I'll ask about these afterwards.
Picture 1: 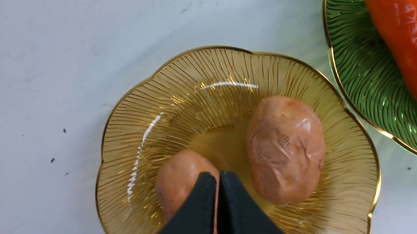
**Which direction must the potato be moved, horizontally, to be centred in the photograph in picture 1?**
left

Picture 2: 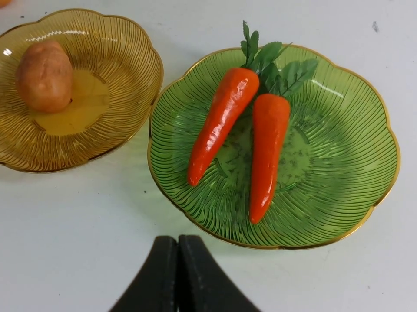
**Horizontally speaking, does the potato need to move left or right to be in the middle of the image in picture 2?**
right

